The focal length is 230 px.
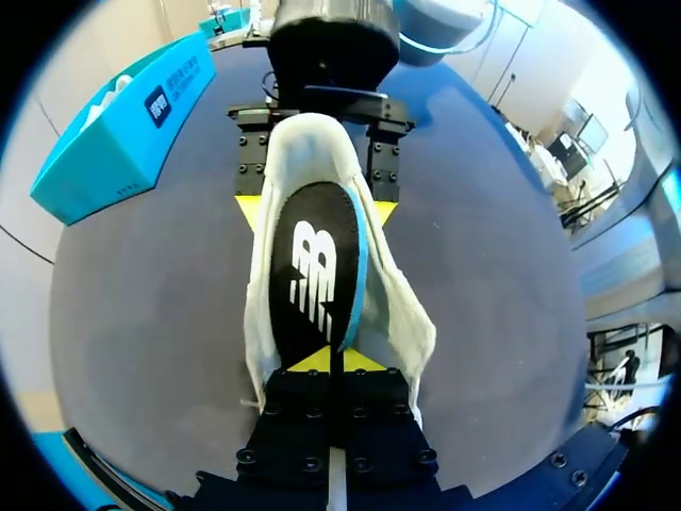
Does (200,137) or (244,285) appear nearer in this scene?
(244,285)

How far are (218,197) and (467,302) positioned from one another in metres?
0.280

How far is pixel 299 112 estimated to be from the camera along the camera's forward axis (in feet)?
0.419

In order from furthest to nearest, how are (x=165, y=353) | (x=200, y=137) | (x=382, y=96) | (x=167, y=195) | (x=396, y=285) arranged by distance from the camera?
(x=200, y=137) > (x=167, y=195) > (x=165, y=353) > (x=382, y=96) > (x=396, y=285)

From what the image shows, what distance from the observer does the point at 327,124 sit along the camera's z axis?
3.67 inches

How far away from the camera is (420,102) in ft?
0.994

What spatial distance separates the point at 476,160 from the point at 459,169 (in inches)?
2.07

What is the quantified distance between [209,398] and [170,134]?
0.353 m

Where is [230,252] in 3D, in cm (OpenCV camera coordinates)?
(-10.1, -0.7, 19.4)

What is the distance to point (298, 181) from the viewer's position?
112 mm

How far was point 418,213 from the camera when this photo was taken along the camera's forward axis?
22.1cm

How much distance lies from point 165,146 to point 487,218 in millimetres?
449

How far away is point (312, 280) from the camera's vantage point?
107 millimetres

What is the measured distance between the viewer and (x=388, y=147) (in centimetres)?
14.3

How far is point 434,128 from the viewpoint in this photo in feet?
0.910

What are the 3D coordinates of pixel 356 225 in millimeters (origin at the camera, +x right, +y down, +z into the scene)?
(8, -16, 99)

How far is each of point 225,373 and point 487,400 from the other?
25.5 centimetres

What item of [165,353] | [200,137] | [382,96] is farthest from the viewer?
[200,137]

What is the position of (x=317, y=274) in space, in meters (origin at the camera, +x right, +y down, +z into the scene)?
(-0.010, 0.006, 0.106)

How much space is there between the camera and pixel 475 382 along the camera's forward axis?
0.547 ft

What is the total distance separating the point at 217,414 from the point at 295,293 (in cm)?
15.0

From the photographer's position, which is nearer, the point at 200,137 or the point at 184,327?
the point at 184,327

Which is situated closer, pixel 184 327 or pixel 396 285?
pixel 396 285
